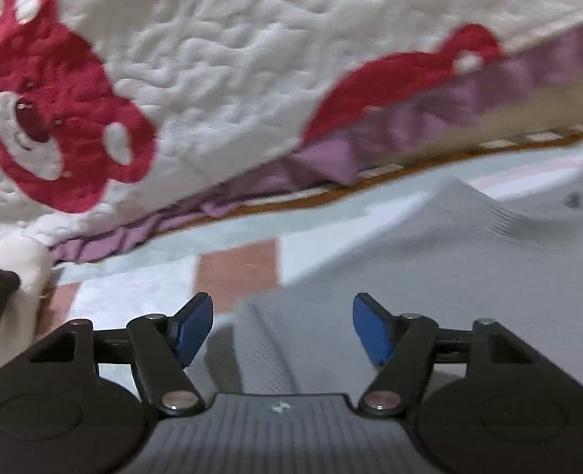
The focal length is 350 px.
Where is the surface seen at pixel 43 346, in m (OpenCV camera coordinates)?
(-0.068, 0.031, 0.074)

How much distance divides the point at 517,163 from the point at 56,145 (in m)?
0.434

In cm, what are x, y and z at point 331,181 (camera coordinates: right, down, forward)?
(3.5, -4.8, 30.2)

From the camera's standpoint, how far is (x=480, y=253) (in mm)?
198

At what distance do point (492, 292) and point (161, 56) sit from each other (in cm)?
28.7

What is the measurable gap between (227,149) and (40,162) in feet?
0.693

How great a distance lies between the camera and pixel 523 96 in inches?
9.90

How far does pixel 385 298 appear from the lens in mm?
198

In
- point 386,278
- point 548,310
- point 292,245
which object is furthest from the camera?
point 292,245

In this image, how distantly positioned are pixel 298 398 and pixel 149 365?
37 millimetres

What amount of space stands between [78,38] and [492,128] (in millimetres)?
380

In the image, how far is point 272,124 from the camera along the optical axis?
27.4 centimetres

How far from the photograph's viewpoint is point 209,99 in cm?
26.0

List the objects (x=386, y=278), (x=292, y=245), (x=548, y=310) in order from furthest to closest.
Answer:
(x=292, y=245) > (x=386, y=278) > (x=548, y=310)

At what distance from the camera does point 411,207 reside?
0.249 metres

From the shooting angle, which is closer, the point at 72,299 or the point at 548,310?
the point at 548,310

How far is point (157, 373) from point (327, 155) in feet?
0.818

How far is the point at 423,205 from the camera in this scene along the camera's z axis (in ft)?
0.805

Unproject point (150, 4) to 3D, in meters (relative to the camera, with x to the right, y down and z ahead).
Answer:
(-0.107, -0.178, 0.206)

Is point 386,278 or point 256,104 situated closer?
point 386,278

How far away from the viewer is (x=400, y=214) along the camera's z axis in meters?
0.247

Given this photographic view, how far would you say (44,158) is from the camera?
0.944 ft

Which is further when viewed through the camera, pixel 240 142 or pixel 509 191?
pixel 240 142
